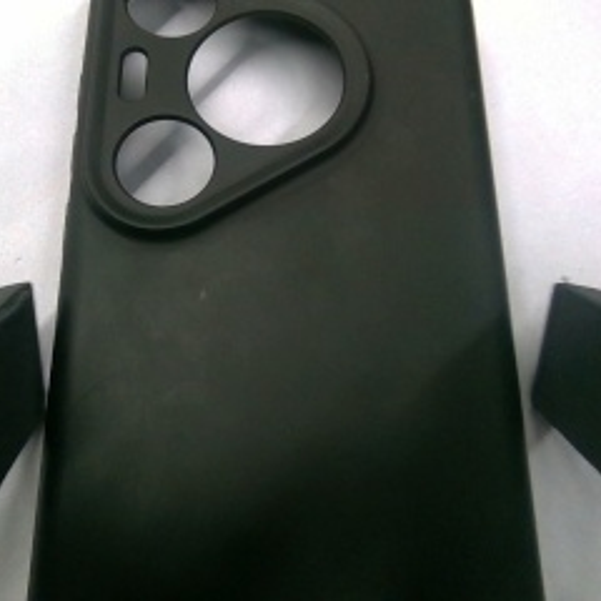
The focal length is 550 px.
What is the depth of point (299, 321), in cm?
9.1
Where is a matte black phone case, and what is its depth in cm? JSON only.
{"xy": [286, 449], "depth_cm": 8.7}
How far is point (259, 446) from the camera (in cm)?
8.6
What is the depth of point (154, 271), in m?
0.094
